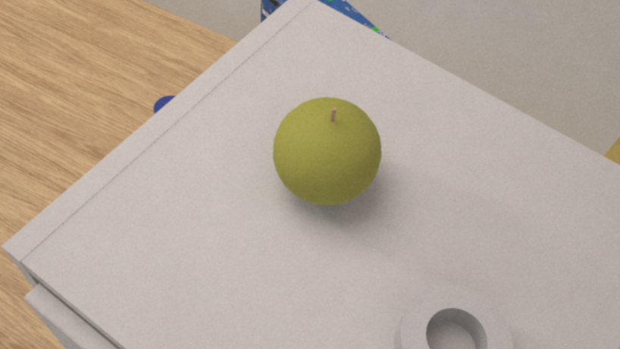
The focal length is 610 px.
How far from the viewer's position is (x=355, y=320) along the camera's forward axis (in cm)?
33.8

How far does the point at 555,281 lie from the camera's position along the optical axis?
359mm

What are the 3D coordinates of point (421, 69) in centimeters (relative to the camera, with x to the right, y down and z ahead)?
(8.1, -7.7, 44.5)

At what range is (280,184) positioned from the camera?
0.38m

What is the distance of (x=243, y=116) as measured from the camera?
410mm

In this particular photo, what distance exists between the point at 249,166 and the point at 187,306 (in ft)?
0.32

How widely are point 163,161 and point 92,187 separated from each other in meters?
0.04

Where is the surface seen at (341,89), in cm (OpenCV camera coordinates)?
(2.2, -6.0, 43.0)

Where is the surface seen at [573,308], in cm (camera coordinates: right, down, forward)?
(15.1, 7.7, 35.1)

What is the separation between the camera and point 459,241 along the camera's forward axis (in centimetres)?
36.9

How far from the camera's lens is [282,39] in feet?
1.48

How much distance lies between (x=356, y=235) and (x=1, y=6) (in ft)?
2.31

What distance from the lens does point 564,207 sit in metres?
0.39

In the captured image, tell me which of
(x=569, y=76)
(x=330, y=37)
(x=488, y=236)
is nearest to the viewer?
(x=488, y=236)

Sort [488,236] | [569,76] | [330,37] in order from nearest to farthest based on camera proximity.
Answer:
[488,236], [330,37], [569,76]

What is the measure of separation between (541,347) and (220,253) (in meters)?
0.19

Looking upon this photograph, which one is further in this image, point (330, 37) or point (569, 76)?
point (569, 76)

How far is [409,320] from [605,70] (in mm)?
727

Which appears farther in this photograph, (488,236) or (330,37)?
(330,37)

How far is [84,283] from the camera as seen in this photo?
1.110 feet

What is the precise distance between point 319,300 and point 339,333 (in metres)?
0.02

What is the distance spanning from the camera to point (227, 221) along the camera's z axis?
36.5cm
